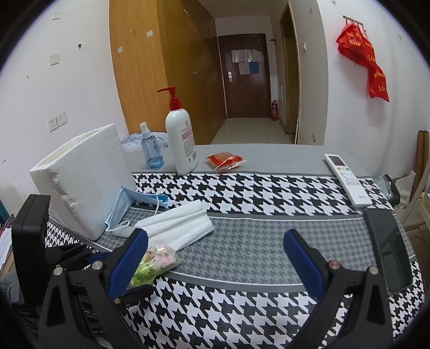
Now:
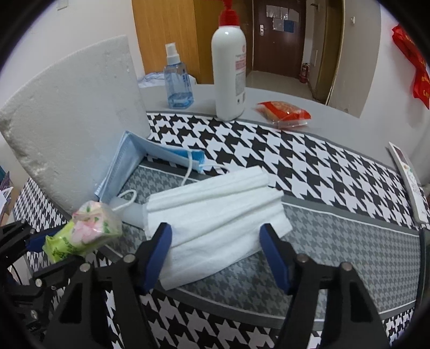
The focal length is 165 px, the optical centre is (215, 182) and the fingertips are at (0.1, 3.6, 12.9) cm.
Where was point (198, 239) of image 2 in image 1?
[161, 236]
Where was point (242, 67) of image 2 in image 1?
[187, 137]
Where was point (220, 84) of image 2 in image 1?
[174, 151]
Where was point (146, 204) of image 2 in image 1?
[134, 225]
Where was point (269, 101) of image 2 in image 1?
[213, 155]
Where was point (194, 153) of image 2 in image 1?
[160, 196]
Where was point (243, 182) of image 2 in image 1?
[187, 209]
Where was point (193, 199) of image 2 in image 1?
[159, 220]
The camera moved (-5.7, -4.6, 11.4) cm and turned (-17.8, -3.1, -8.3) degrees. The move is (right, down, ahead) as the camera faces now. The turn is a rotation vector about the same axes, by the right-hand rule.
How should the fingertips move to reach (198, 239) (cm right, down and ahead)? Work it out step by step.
Same point in image 1: (161, 236)
Lens distortion: small
With the camera's turn undone = (161, 236) rotated by (17.8, 3.1, 8.3) degrees = (170, 176)
Parallax in y = 176 − 239 = -63 px
Pixels from centre = 176 − 182 = -6 px
Depth = (focal length × move down − pixels from centre × move ahead) ÷ parallax = (165 × (-4.6) − (-6) × 11.4) ÷ (-63) = (-759 − (-68.4)) ÷ (-63) = -690.6 ÷ (-63) = 11.0 cm
Right of the camera = (x − centre x) × depth ÷ focal length = (198 − 215) × 11.0 ÷ 165 = -1.1 cm
Down from the camera = (y − centre y) × depth ÷ focal length = (239 − 182) × 11.0 ÷ 165 = 3.8 cm
From the fingertips = (right, down, depth) − fingertips = (-1.1, 3.8, 11.0) − (0.1, 3.6, 12.9) = (-1.2, 0.2, -1.9) cm
Would the fingertips close on that exact spot? yes
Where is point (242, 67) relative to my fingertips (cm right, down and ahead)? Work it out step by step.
Same point in image 1: (187, 137)
Lens distortion: too large to triangulate
Depth by eye ≈ 18.6 cm
Right of the camera ≈ 3.8 cm
Down from the camera ≈ -16.0 cm
From the fingertips = (right, down, depth) − fingertips = (3.8, -16.0, 18.6) − (0.1, 3.6, 12.9) = (3.7, -19.6, 5.7) cm
Would the fingertips close on that exact spot? no
